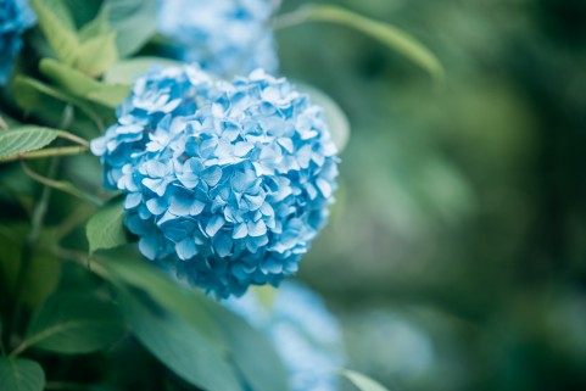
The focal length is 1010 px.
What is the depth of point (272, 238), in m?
0.58
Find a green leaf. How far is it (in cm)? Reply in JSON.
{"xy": [369, 31], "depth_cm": 77.5}
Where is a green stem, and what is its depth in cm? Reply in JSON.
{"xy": [29, 249], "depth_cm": 66.7}
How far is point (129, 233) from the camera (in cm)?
58.2
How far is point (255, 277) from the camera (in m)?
0.59
